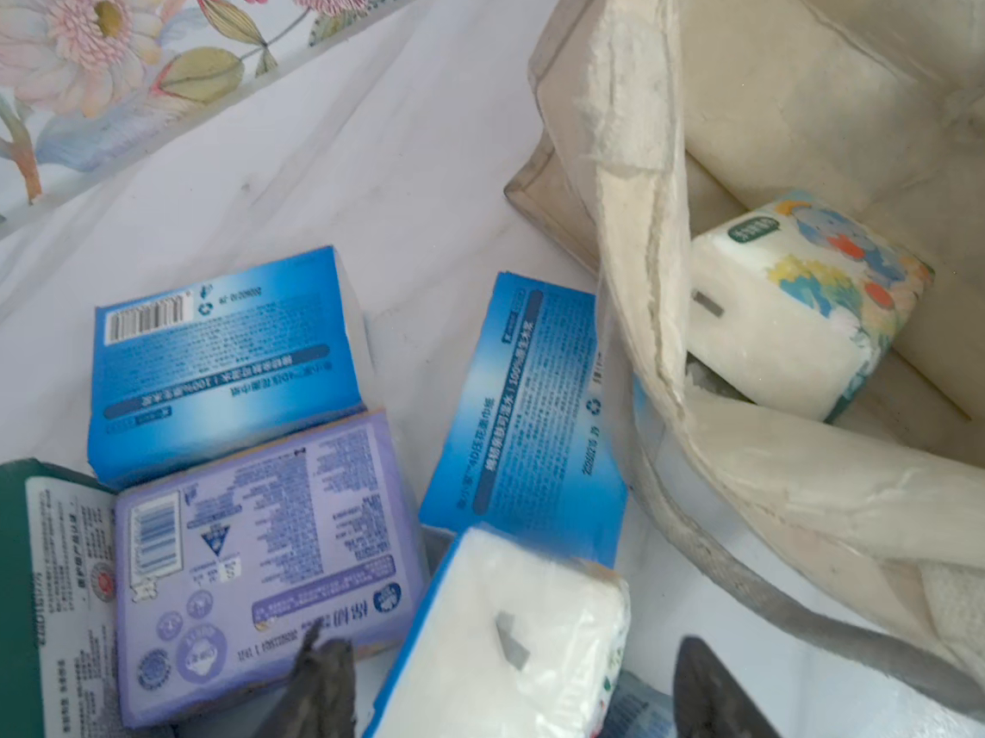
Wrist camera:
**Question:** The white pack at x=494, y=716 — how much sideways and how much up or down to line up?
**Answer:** That's 6 mm left and 82 mm down.

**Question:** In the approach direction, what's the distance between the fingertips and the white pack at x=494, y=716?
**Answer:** About 44 mm.

